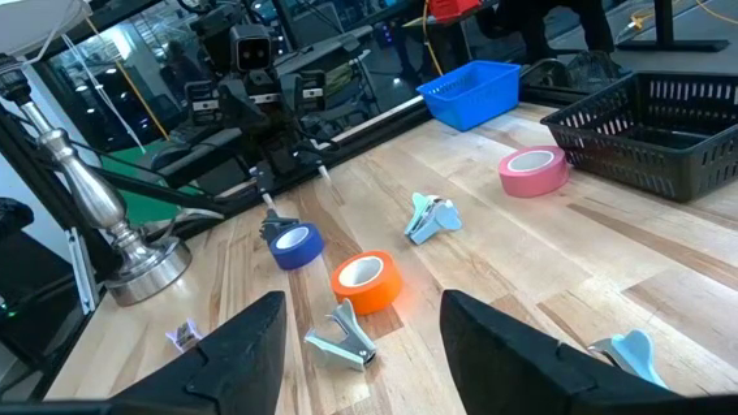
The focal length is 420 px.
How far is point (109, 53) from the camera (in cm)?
319.7
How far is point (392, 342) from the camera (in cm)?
32.7
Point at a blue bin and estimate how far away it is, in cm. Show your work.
Pixel: (473, 93)
Endpoints: (432, 113), (518, 72)
Size in the image = √((518 - 432)² + (113 - 72)²) = 95 px
Physical size ≈ 14.1 cm
Depth = focal length × physical size / size in the image = 420 × 14.1 / 95 = 62.3 cm
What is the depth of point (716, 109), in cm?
35.9
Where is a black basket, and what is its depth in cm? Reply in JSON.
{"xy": [667, 128], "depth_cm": 40.1}
